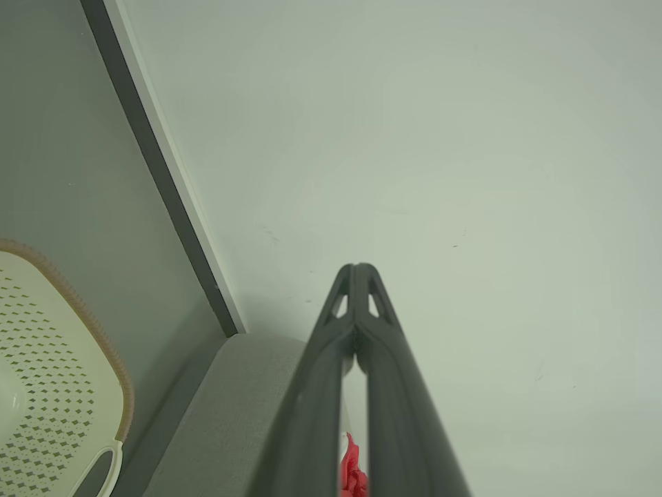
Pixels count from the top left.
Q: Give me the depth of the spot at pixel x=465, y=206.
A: 0.622 m
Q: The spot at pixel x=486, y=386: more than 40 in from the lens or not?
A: no
